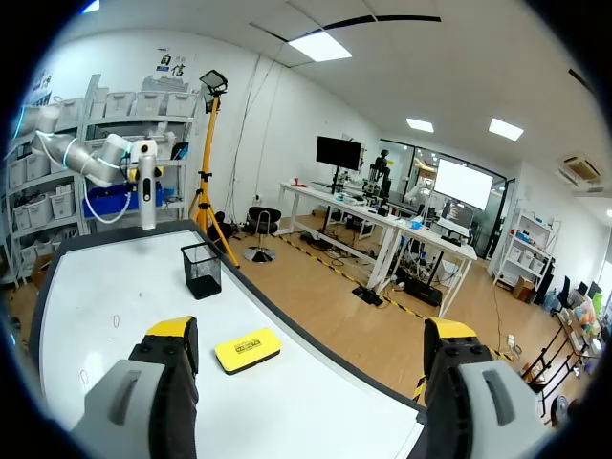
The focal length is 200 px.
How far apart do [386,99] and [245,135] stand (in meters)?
2.72

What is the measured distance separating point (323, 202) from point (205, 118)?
1.82 m

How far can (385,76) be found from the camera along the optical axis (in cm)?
220.8

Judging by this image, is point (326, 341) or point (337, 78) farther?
point (337, 78)

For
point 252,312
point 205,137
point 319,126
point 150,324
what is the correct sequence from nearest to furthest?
1. point 150,324
2. point 252,312
3. point 205,137
4. point 319,126

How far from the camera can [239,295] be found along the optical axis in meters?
0.43

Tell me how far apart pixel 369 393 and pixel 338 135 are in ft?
14.45

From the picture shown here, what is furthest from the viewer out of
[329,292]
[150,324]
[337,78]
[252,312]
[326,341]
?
[337,78]

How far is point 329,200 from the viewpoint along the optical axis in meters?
2.11

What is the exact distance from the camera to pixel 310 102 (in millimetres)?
3012

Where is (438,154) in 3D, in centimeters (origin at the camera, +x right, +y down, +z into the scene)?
(351.1, -220.0, 443.5)

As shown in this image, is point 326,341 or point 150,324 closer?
point 150,324

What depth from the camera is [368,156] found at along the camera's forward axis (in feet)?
16.86

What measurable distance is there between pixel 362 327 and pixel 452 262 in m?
2.73

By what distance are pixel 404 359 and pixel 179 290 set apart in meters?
1.46

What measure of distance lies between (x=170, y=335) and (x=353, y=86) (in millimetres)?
3965

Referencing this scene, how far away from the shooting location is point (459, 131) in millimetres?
2996

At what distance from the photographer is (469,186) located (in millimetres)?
1476

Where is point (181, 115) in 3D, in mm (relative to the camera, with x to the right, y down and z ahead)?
(-1185, -1086, 1315)

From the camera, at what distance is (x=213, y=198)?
2.45m

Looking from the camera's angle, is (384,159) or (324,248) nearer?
(324,248)

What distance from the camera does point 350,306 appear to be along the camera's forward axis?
65.68 inches

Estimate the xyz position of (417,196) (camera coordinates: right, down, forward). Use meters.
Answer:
(1.560, -0.554, 2.634)
